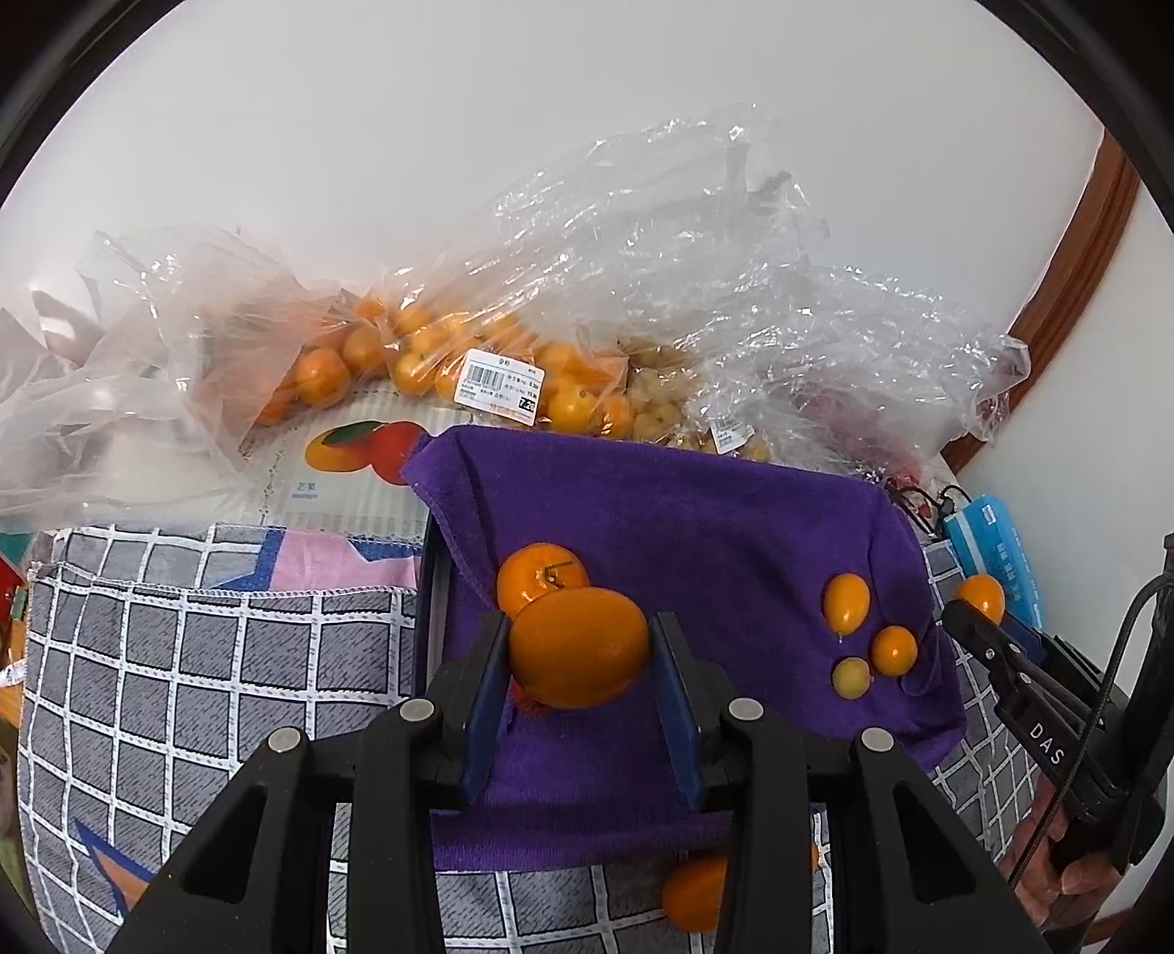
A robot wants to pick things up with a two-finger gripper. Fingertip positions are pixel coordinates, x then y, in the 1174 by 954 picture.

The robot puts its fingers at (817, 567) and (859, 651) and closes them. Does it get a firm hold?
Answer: Yes

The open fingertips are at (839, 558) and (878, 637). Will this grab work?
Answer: No

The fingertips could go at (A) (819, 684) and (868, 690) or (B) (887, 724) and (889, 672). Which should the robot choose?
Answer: A

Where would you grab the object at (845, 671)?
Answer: [[844, 711], [846, 652]]

